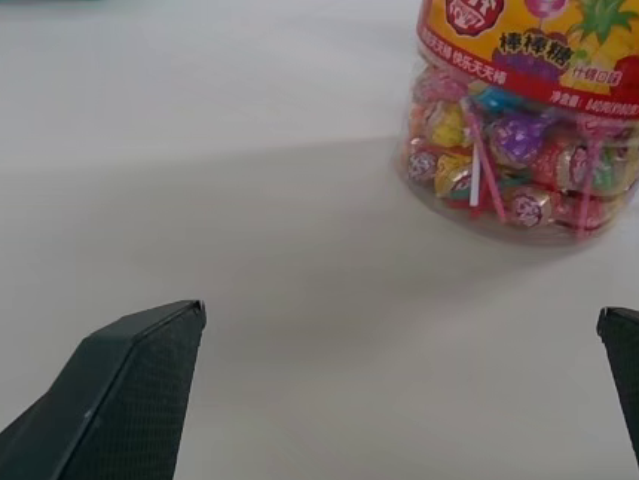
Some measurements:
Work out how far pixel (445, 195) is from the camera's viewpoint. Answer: That's 28.5 cm.
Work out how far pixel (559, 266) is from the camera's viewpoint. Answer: That's 28.4 cm.
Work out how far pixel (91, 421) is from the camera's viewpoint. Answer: That's 6.3 cm.
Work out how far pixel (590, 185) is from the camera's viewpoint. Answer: That's 24.8 cm.
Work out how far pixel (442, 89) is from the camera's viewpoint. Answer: That's 26.3 cm.
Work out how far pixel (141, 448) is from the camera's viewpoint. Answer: That's 7.3 cm.
